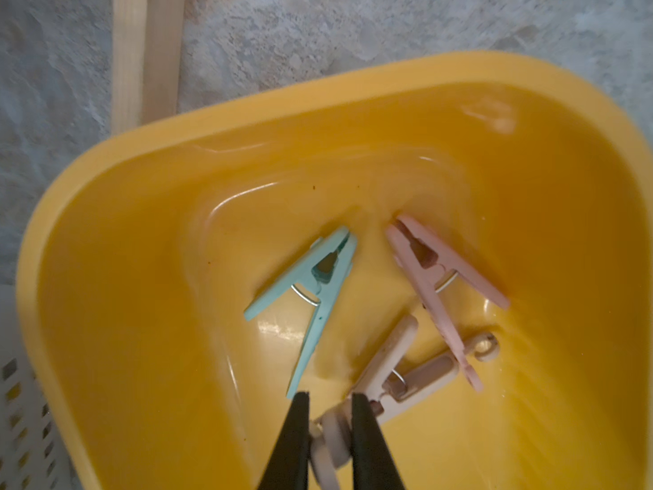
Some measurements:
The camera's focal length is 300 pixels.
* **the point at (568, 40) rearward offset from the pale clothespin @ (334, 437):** 0.038 m
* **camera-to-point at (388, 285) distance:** 0.136 m
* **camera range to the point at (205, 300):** 0.141 m
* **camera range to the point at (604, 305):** 0.080 m
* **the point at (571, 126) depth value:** 0.067 m
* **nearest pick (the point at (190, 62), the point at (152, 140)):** the point at (152, 140)
